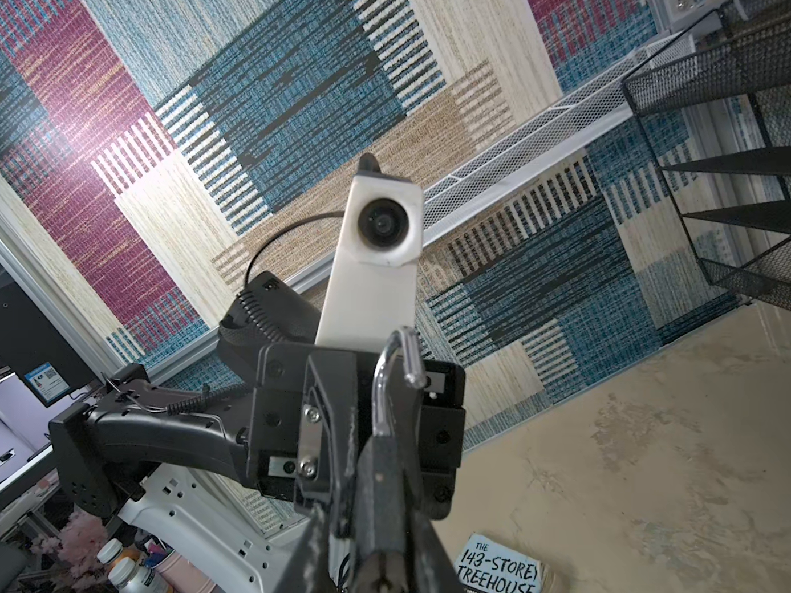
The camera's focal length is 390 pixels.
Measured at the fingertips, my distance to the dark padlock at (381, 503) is 15 millimetres.
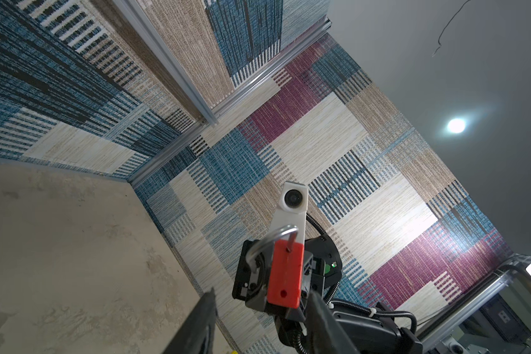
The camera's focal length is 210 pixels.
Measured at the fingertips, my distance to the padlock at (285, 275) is 53 millimetres.
